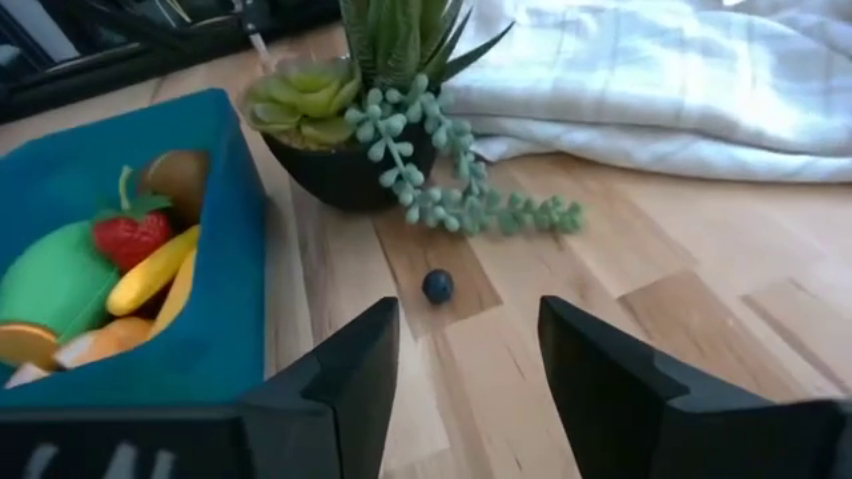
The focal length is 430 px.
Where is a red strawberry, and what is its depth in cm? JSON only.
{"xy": [131, 237], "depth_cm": 20.0}
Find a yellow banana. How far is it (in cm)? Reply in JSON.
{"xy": [153, 272], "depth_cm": 19.4}
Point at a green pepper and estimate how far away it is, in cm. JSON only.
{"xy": [51, 285], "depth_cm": 19.2}
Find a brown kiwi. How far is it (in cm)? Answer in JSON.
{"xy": [177, 174], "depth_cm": 22.8}
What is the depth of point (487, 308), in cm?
19.9
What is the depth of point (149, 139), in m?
0.26
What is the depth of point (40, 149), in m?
0.24
